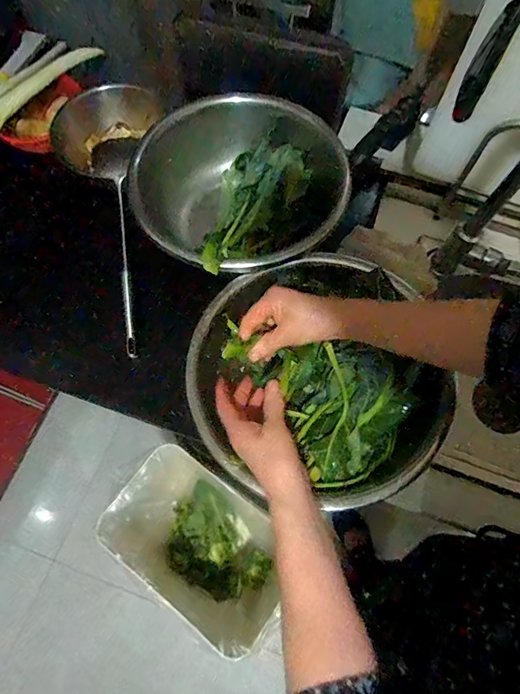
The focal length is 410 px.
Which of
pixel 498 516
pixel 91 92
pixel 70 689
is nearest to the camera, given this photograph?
pixel 498 516

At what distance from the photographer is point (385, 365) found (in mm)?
528

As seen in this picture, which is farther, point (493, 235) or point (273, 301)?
point (493, 235)

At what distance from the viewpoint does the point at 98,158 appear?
2.331 ft

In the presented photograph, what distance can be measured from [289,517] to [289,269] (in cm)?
33.3

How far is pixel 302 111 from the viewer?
66.0cm

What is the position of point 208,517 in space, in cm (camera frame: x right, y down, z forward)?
(-9.4, 31.1, 75.1)

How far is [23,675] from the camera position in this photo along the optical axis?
1.093m

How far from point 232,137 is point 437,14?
38.3 cm

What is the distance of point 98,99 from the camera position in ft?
2.461

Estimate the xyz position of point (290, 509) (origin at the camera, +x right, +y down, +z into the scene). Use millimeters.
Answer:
(29, 152, 383)

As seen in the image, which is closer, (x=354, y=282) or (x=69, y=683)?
(x=354, y=282)

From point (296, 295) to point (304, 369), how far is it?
13.5 centimetres

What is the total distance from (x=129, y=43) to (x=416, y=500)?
93.7cm

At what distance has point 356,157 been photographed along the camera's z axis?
0.724 metres

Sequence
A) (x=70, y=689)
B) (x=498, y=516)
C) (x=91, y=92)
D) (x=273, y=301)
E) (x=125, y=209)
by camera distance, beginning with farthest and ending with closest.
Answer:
(x=70, y=689) > (x=91, y=92) > (x=125, y=209) > (x=498, y=516) > (x=273, y=301)

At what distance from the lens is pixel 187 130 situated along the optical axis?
692 millimetres

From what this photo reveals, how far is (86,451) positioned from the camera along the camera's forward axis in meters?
1.380

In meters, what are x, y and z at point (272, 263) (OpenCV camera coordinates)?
(0.017, -0.115, 0.564)

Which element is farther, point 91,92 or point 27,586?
point 27,586

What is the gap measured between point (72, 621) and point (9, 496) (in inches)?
16.21

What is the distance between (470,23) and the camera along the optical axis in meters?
0.665

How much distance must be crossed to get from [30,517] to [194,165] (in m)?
1.149
